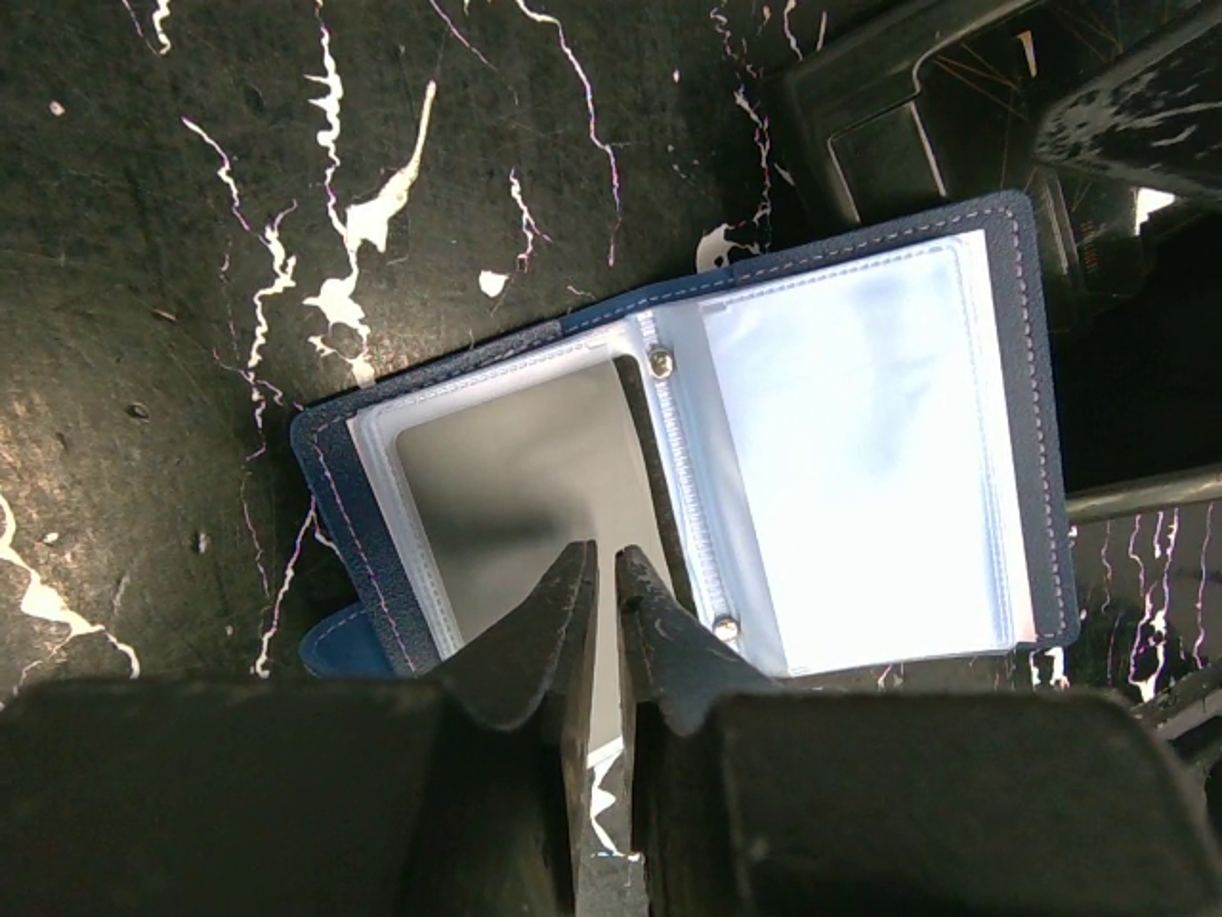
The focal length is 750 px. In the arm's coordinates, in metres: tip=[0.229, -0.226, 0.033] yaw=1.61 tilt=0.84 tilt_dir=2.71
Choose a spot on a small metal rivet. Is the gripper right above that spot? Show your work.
Small metal rivet: at (659, 358)
Where the gripper would land: (604, 562)
Offset right in the picture ~ 0.018 m
Offset up in the picture ~ 0.041 m
Picture right, in the arm's axes = (cos(yaw), sin(yaw)) = (cos(1.61), sin(1.61)) = (-0.039, 0.999)
Picture up, in the arm's axes = (-sin(yaw), cos(yaw)) = (-0.999, -0.039)
Move = offset right * picture right + offset up * picture up = 0.018 * (-0.039, 0.999) + 0.041 * (-0.999, -0.039) = (-0.042, 0.016) m
New position = tip + move = (0.229, -0.226) + (-0.042, 0.016) = (0.187, -0.210) m
Length of the move = sqrt((-0.042)**2 + 0.016**2) = 0.045 m
Lined up (within 0.02 m)? 0.045 >= 0.02, so no
